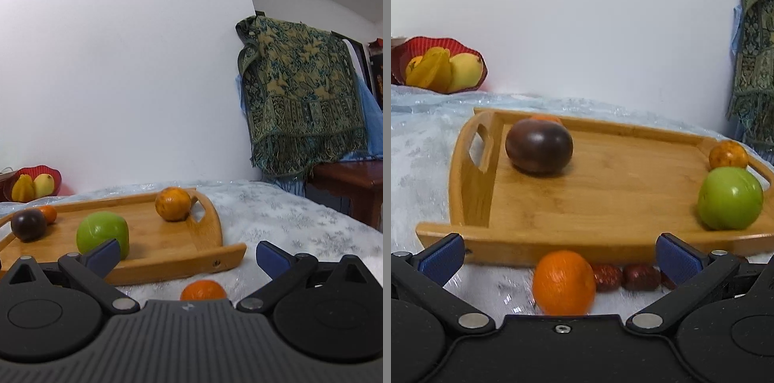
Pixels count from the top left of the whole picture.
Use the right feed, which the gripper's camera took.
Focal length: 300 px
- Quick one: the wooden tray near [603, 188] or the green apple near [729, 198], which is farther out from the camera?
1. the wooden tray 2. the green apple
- 1
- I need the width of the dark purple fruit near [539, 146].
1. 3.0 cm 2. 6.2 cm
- 2
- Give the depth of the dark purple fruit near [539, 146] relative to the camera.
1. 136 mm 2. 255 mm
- 2
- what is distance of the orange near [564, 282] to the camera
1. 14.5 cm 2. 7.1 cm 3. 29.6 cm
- 1
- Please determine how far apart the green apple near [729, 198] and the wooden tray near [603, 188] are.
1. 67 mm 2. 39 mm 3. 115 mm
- 3
